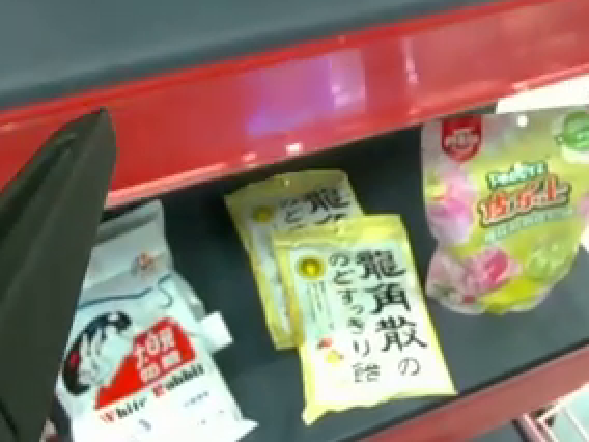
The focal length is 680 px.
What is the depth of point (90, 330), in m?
0.555
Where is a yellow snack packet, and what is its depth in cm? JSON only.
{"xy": [370, 353], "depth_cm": 58.0}
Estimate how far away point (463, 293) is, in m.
0.618
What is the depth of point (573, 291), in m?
0.655
